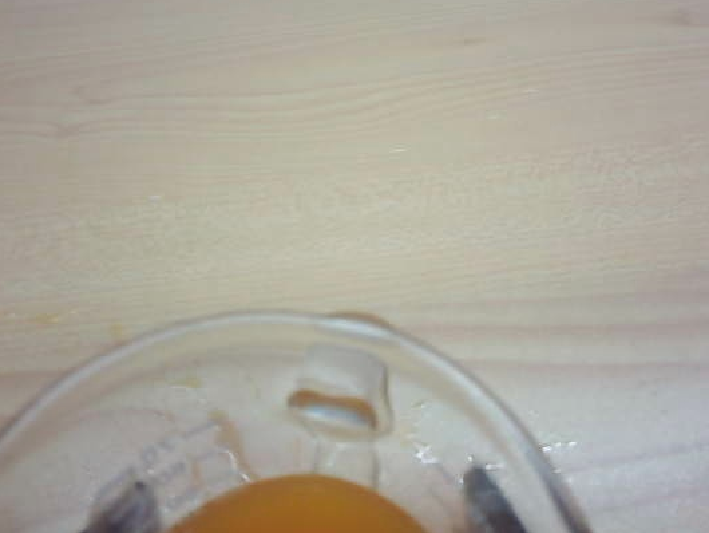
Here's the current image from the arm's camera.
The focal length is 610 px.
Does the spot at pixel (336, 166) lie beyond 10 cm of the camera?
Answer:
yes
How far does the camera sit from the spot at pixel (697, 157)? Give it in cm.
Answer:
18.9 cm
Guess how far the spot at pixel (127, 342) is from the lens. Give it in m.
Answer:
0.151 m
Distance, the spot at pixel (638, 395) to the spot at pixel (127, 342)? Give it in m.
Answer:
0.119 m
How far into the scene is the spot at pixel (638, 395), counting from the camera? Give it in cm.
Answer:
13.0 cm
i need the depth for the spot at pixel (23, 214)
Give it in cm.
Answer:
19.2 cm
